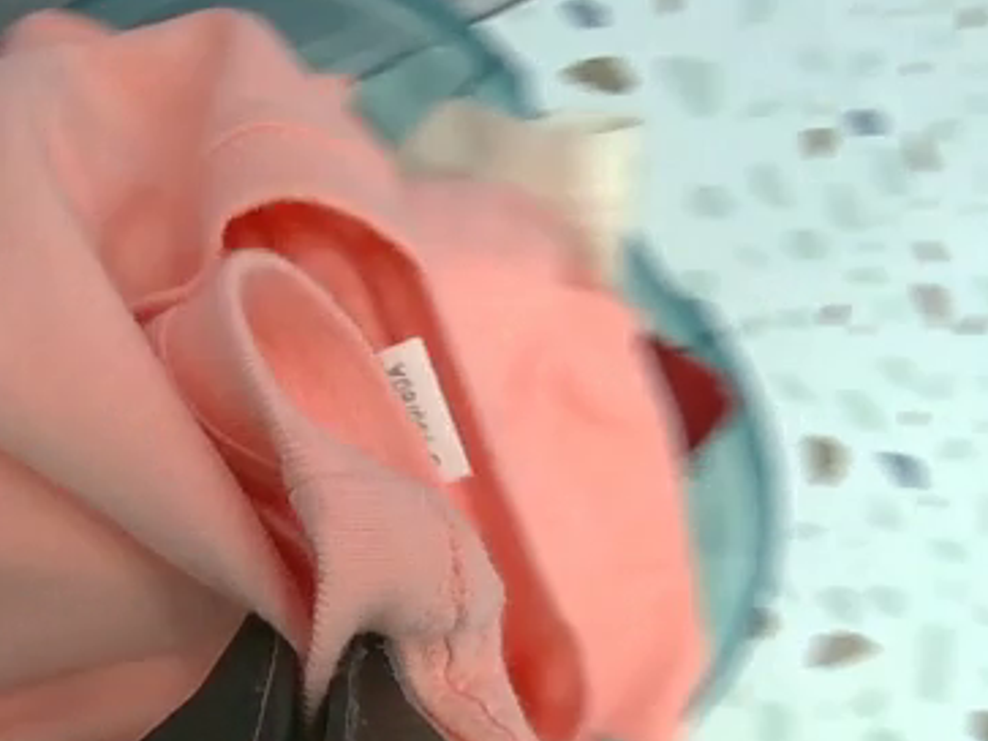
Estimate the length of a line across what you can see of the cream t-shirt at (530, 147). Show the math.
Real size ≈ 5.9 cm
Endpoints: (455, 102), (634, 209)
Apparent size = √((634 − 455)² + (209 − 102)²) = 209 px
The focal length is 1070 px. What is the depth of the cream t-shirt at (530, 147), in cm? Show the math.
Distance from the camera = focal length × real size / apparent size = 1070 × 5.9 / 209 = 30.2 cm
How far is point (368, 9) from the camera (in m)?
0.30
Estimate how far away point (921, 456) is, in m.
0.43
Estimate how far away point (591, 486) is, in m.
0.27
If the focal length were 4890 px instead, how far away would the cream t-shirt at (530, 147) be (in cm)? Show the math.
Distance from the camera = focal length × real size / apparent size = 4890 × 5.9 / 209 = 138.0 cm
